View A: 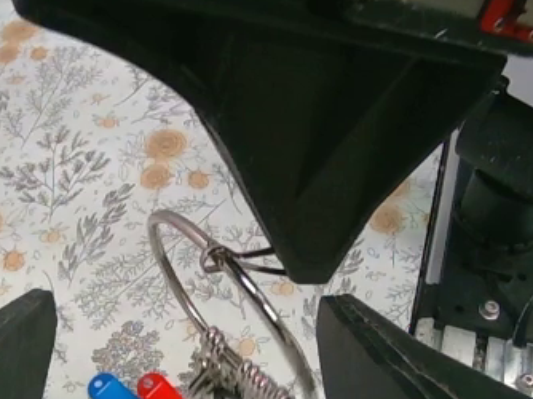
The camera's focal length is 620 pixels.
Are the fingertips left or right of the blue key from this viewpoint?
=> right
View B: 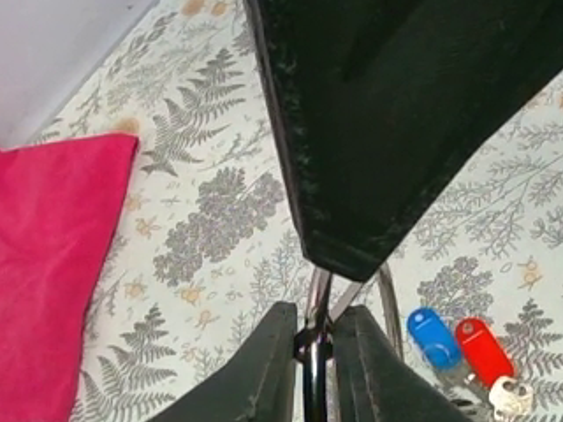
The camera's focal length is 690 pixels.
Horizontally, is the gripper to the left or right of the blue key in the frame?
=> left
